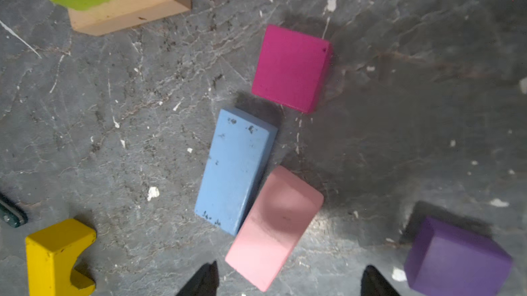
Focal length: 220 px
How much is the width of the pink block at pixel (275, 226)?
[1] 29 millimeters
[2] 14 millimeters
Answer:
[1] 29 millimeters
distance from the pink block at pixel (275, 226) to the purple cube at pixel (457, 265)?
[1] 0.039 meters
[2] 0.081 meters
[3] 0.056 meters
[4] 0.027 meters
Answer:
[2] 0.081 meters
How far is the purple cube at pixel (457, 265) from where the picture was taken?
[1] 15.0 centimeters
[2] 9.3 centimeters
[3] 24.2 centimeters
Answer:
[2] 9.3 centimeters
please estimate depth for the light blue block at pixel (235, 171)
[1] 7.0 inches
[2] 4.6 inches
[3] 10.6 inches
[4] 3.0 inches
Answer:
[2] 4.6 inches
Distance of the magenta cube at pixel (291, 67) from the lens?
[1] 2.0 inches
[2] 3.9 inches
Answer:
[2] 3.9 inches
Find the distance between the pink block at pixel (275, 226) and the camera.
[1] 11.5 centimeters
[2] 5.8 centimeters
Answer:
[1] 11.5 centimeters
